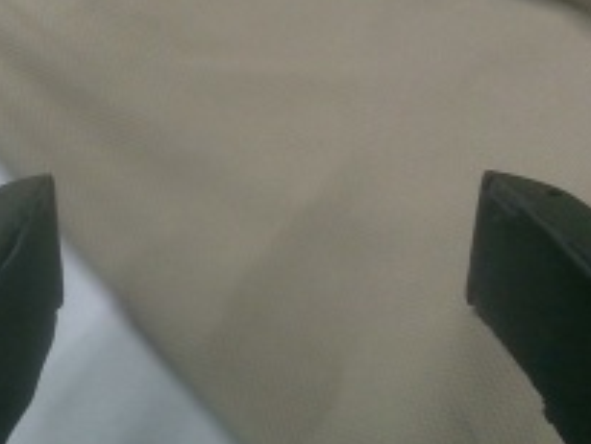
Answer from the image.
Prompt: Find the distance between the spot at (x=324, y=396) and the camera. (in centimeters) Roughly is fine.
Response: 13 centimeters.

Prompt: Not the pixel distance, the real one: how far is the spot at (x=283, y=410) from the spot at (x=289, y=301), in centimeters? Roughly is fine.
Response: 2 centimeters.

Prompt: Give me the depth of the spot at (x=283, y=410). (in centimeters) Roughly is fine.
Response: 12 centimeters.

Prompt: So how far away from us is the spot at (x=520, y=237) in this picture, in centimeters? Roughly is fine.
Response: 9 centimeters.

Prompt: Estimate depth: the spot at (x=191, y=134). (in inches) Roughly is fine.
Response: 6 inches.

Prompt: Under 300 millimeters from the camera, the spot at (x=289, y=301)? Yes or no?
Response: Yes.

